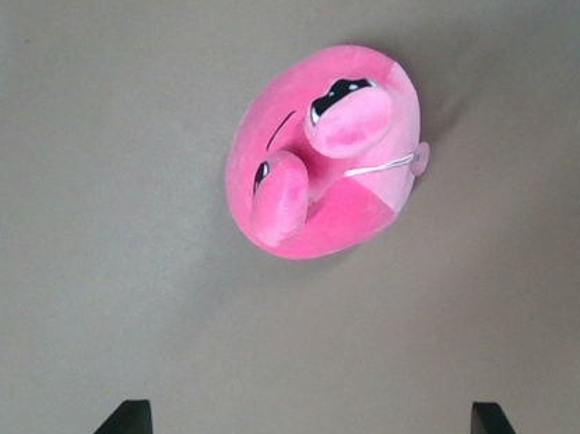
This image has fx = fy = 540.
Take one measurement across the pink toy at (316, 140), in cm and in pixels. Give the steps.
Real span: about 14.5 cm
Endpoints: (279, 75), (371, 236)
Span in the image = sqrt((371 - 279)^2 + (236 - 75)^2) = 185 px
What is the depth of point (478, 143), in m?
0.521
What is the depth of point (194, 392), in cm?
58.2
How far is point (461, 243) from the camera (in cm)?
54.4
